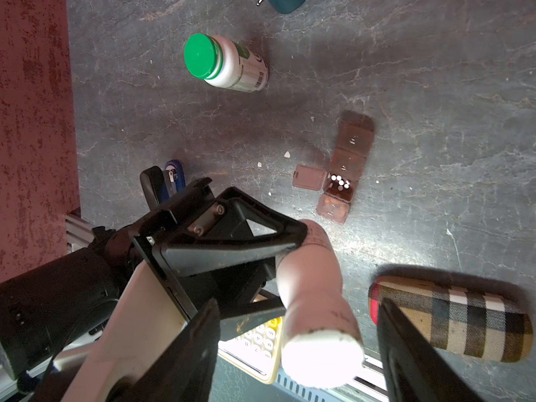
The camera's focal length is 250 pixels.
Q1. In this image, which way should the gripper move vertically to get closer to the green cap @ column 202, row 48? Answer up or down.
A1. up

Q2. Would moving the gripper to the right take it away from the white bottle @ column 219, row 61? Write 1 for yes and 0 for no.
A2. 1

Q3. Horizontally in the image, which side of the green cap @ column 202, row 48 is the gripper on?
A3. right

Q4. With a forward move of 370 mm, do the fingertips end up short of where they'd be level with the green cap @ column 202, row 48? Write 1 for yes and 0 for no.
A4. 0

